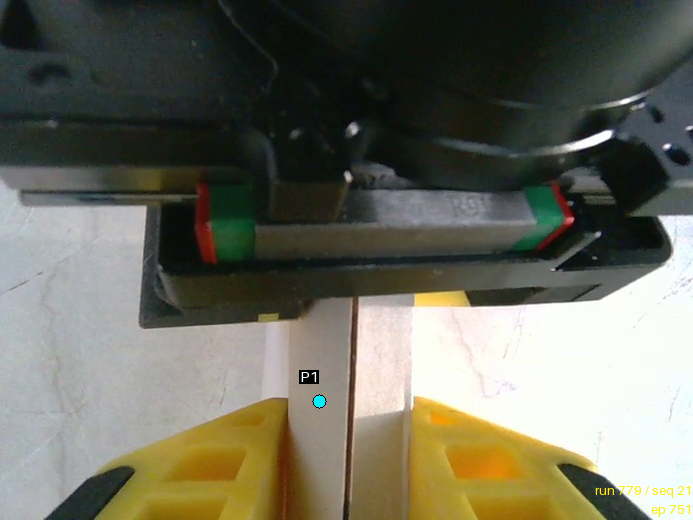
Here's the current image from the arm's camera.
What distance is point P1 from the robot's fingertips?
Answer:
2.1 cm
